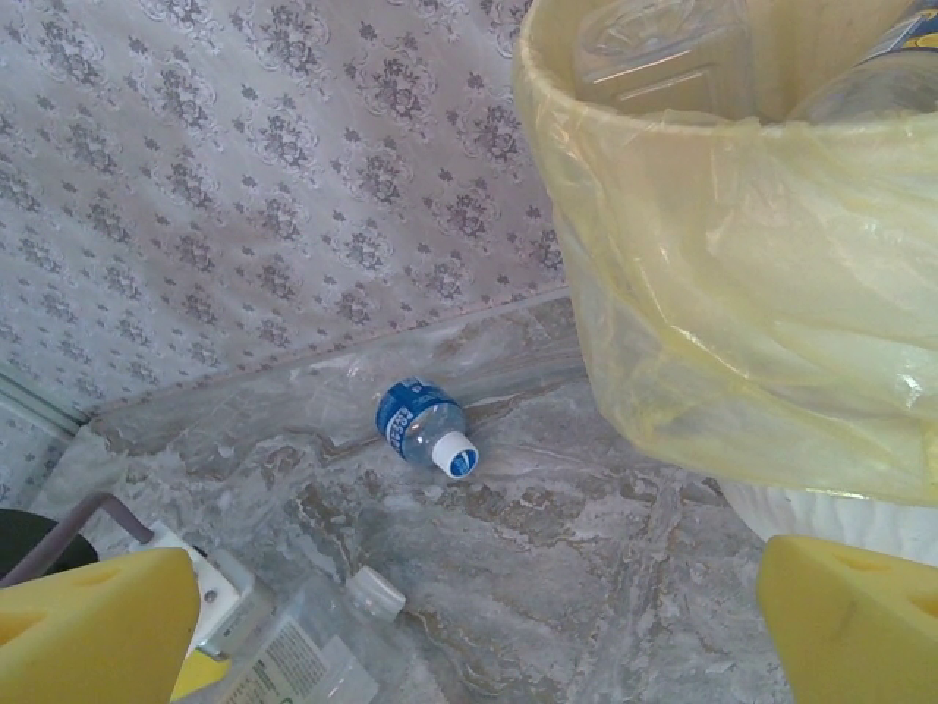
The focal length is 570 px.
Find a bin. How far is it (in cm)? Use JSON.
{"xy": [751, 260], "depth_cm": 13.6}
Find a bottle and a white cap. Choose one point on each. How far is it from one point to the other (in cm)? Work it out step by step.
Bottle: at (418, 418), depth ≈ 45.4 cm
White cap: at (455, 453), depth ≈ 43.4 cm
Offset across the image ≈ 3.8 cm
Depth offset = 45.4 - 43.4 = 2.0 cm
Distance = √(offset across the image² + depth offset²) = √(3.8² + 2.0²) = 4.3 cm
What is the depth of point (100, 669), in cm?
7.2
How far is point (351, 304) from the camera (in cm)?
63.6
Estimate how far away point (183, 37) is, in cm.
43.5
